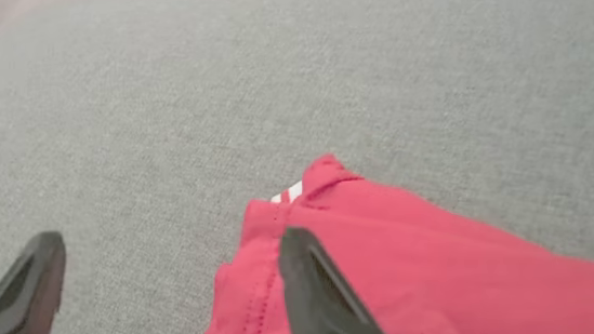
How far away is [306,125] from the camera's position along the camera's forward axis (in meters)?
0.272

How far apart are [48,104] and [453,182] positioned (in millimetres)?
263

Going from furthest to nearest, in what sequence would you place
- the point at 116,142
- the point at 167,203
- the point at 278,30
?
the point at 278,30, the point at 116,142, the point at 167,203

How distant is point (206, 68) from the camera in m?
0.333

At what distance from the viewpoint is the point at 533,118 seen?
249mm

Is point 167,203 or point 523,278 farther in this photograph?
point 167,203

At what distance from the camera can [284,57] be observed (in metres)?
0.324

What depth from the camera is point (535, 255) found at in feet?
0.576

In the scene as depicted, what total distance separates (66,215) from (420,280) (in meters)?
0.180

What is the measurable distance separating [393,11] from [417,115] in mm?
107

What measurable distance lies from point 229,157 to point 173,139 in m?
0.039

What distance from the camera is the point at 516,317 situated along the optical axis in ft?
0.520

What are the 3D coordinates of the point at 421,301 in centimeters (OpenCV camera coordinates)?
(3.5, 3.9, 16.5)

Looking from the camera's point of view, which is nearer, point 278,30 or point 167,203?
point 167,203

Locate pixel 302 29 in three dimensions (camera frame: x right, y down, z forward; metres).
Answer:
(0.002, -0.085, 0.348)

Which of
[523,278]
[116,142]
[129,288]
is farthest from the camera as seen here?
[116,142]

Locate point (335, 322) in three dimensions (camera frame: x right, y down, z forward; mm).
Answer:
(6, 24, 83)

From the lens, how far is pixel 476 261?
175 mm

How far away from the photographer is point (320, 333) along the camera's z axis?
0.083 metres

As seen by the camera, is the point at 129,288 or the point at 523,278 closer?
the point at 523,278

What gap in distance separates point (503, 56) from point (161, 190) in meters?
0.176

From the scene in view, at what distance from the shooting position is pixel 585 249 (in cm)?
20.1

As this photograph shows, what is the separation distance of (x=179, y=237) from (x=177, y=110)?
3.75 inches
